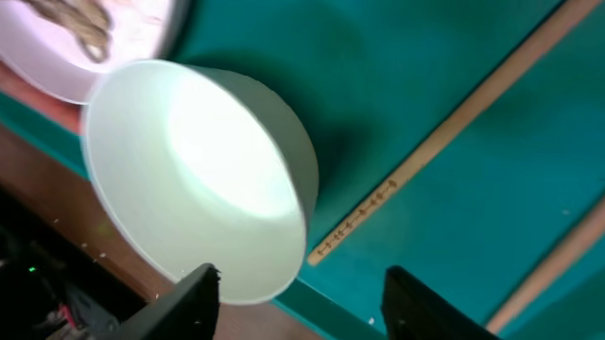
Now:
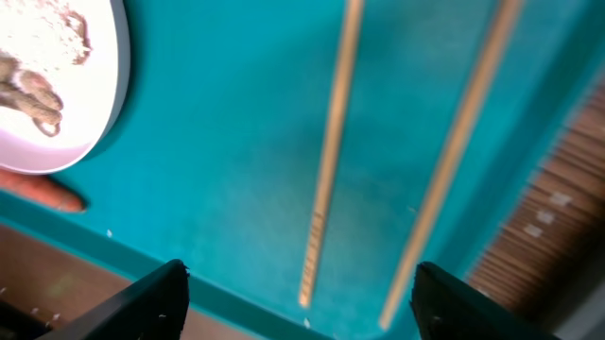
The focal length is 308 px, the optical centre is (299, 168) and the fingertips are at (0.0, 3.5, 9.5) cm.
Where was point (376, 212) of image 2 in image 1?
[500, 202]
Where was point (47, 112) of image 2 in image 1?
[93, 31]
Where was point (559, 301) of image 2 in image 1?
out of view
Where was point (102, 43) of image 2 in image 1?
out of view
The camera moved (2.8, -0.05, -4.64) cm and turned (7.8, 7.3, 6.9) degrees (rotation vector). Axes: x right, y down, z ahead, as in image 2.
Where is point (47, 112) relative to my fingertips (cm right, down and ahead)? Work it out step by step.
In image 1: (93, 31)
Lens distortion: small
With the camera's turn undone = (93, 31) rotated by (-7.8, -7.3, -6.9) degrees = (29, 96)
Shift in x = 29 - 47 = -18 px
Pixels from centre = 29 - 299 = -270 px
Depth = (focal length * move right - pixels from centre * move ahead) / shift = (308 * 2.8 - (-270) * (-4.64)) / (-18) = (862.4 - 1252.8) / (-18) = -390.4 / (-18) = 21.7 cm
Right of the camera ≈ -18.0 cm
Down from the camera ≈ -4.0 cm
From the fingertips = (right, down, depth) - fingertips = (-18.0, -4.0, 21.7) - (0.0, 3.5, 9.5) = (-18.0, -7.5, 12.2) cm
Would the fingertips close on that exact spot? no
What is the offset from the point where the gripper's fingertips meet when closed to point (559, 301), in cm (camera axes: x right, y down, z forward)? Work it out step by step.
In image 1: out of view, so can't triangulate
Estimated depth ≈ 16.5 cm
Right of the camera ≈ 14.1 cm
Down from the camera ≈ 7.2 cm
From the fingertips = (right, down, depth) - fingertips = (14.1, 7.2, 16.5) - (0.0, 3.5, 9.5) = (14.1, 3.7, 7.0) cm
Would the fingertips close on that exact spot? no
